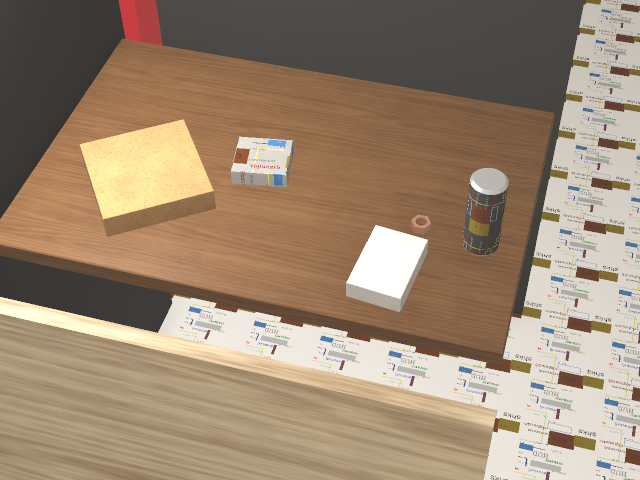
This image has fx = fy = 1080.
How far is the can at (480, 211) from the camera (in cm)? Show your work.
Actual size ~ 5.1 cm
Endpoints: (466, 209), (503, 214)
Apparent size = sqrt((503 - 466)**2 + (214 - 209)**2) = 37 px
Distance = focal length * actual size / apparent size = 1080 * 5.1 / 37 = 148.9 cm
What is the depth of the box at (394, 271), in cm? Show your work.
Actual size ~ 8.6 cm
Endpoints: (360, 255), (414, 280)
Apparent size = sqrt((414 - 360)**2 + (280 - 255)**2) = 60 px
Distance = focal length * actual size / apparent size = 1080 * 8.6 / 60 = 154.8 cm
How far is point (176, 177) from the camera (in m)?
1.637
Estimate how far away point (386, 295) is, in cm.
148.8
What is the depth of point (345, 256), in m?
1.576
